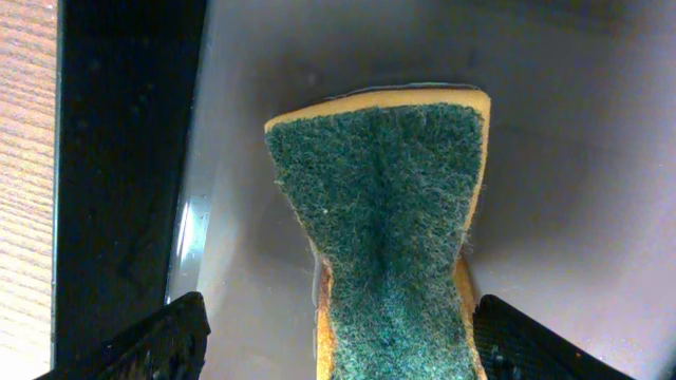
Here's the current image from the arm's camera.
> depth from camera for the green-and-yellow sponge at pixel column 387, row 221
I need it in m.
0.088 metres
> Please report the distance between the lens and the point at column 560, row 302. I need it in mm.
111 millimetres
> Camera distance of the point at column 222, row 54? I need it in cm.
10.3 centimetres
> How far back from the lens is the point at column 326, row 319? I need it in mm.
97 millimetres
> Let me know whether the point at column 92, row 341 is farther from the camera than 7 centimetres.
Yes
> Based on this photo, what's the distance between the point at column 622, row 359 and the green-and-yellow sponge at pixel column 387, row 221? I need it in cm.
9.8 centimetres
